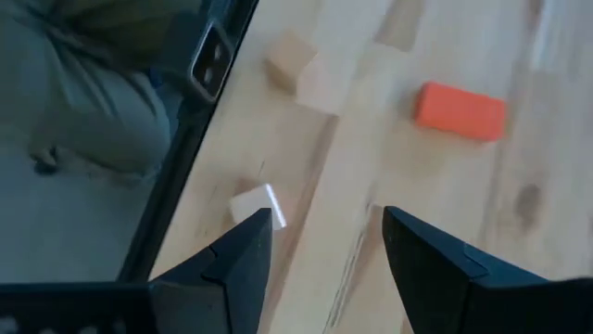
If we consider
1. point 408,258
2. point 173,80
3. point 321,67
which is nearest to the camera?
point 408,258

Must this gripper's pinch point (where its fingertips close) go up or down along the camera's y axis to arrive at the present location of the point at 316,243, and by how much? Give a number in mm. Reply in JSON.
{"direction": "down", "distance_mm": 38}

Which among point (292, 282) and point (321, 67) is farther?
point (321, 67)

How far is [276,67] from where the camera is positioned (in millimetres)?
213

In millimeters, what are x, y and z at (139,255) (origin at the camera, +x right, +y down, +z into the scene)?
(-120, 65, 219)

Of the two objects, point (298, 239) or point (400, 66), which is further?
point (400, 66)

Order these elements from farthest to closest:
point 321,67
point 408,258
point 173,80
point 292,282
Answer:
point 321,67
point 292,282
point 173,80
point 408,258

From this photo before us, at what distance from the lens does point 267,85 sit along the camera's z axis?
9.41 inches

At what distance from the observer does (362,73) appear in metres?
0.241

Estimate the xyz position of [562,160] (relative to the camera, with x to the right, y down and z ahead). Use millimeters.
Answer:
(202, -5, 230)

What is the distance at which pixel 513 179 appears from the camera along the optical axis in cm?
22.8

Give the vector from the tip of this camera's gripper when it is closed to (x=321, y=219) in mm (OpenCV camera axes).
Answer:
(3, 20, 114)

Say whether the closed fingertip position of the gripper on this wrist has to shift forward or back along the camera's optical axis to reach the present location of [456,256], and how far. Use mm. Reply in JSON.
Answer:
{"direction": "back", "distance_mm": 41}

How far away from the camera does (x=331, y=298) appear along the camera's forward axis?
0.215 meters

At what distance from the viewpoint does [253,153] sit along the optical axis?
231 mm

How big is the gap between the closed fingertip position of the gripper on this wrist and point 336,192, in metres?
0.118

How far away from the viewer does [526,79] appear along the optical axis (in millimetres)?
241

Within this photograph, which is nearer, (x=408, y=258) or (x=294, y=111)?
(x=408, y=258)

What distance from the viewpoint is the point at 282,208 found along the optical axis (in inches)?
8.84

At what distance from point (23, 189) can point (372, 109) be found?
0.992 meters

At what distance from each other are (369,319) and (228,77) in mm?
211

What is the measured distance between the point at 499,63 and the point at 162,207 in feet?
0.951

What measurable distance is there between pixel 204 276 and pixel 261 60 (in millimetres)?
212

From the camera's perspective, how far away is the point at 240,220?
0.218m

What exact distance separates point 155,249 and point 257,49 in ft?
0.567

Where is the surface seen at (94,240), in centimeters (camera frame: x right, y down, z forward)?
(-53.5, 19.0, 76.7)

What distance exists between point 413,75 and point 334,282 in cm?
17.2
